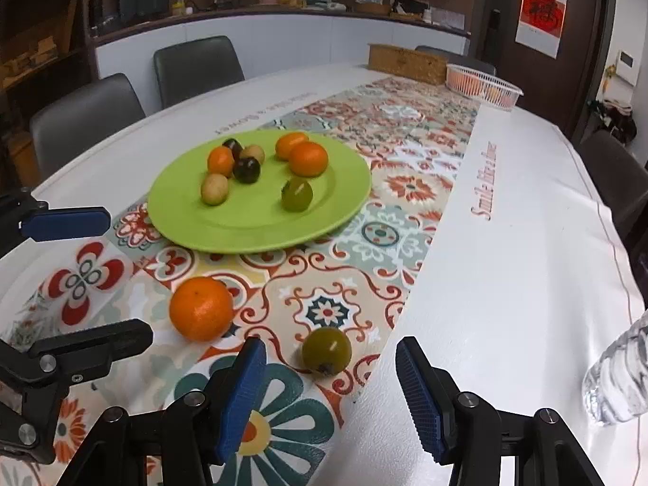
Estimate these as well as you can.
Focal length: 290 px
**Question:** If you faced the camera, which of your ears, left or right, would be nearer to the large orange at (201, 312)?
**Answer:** Right.

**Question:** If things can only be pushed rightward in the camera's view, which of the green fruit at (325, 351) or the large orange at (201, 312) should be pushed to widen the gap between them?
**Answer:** The green fruit.

